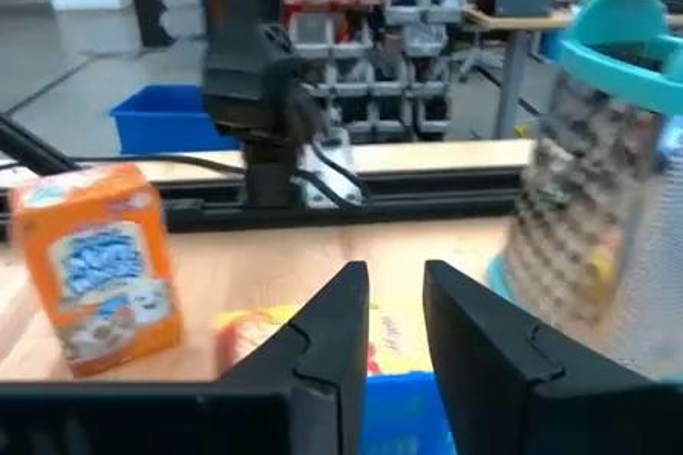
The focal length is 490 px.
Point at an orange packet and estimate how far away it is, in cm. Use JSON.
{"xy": [100, 268], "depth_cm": 29.1}
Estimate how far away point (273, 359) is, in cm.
6.2
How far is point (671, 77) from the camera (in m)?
0.225
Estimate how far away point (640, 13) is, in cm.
28.7
